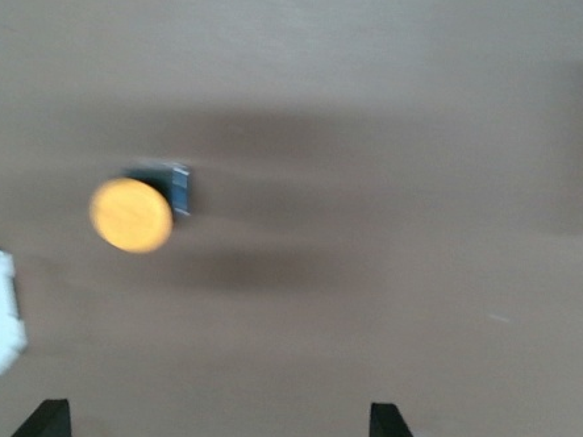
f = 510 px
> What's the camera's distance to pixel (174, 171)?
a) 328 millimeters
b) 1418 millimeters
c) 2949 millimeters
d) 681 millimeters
a
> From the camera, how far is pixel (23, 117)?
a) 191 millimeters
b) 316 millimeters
b
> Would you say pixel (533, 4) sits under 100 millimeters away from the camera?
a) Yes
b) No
b
